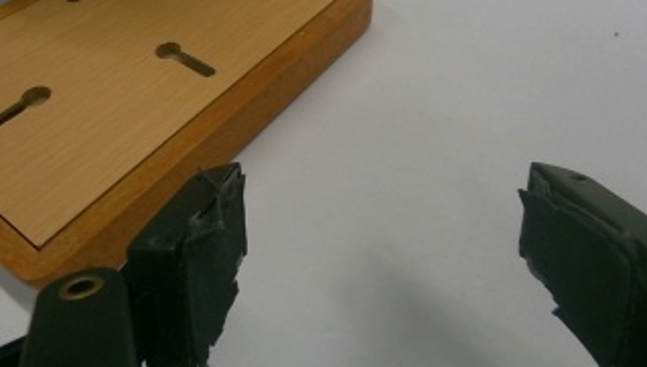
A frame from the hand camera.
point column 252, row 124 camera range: 0.165 meters
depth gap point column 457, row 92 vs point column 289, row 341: 0.052 meters
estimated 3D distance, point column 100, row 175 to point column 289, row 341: 0.076 meters
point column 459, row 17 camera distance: 0.211 meters
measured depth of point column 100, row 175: 0.138 meters
